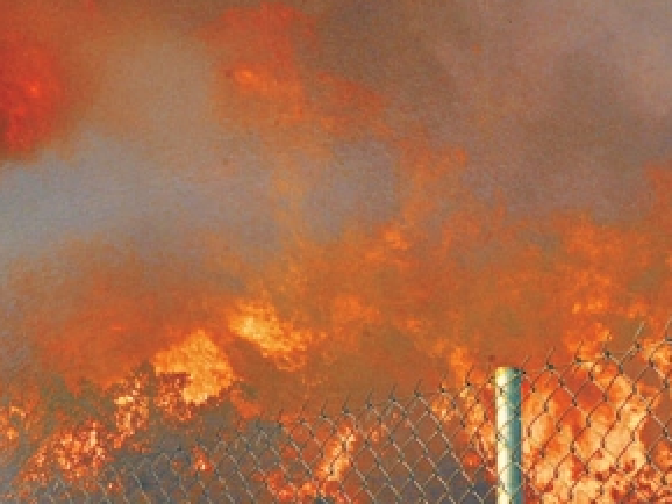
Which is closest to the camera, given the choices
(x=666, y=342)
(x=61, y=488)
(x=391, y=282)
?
(x=666, y=342)

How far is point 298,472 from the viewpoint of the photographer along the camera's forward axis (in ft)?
54.1

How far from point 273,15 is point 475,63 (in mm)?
4018

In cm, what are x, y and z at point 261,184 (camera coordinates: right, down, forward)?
(-120, -108, 2266)

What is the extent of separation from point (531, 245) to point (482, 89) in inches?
115

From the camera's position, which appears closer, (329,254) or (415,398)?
(415,398)

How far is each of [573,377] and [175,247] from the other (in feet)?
23.2

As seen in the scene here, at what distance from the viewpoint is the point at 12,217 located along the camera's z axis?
21.0m

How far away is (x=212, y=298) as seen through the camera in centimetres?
2143

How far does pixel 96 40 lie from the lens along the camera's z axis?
20690mm

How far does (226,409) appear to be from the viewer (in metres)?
21.1

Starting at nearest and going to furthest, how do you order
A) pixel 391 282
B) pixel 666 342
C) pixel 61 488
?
pixel 666 342 → pixel 61 488 → pixel 391 282

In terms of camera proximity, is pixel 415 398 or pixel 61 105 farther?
pixel 61 105

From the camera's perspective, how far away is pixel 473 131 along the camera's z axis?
79.2 feet

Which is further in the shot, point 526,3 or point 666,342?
point 526,3

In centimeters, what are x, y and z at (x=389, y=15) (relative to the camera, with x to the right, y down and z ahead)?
(87, -389, 2343)

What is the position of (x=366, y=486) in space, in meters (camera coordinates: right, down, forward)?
(0.10, 0.77, 4.59)

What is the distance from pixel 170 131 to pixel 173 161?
27.9 inches

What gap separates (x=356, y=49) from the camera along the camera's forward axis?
74.9 ft

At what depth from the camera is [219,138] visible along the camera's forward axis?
72.0 ft

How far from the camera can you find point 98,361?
20.9 m

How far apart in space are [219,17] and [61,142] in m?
3.15

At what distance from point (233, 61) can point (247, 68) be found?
249 millimetres
